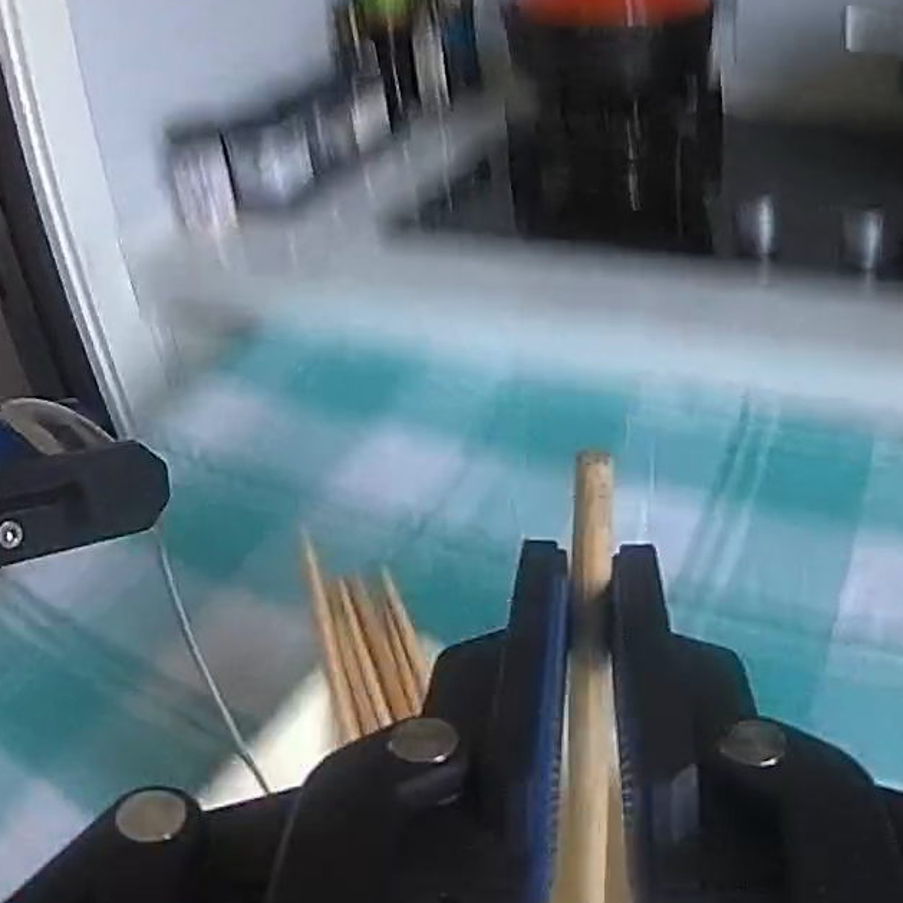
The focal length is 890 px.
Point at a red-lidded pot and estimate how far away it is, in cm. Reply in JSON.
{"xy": [618, 23], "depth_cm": 76.3}
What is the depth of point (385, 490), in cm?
57.4
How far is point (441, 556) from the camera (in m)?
0.52
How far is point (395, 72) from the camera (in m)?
1.05
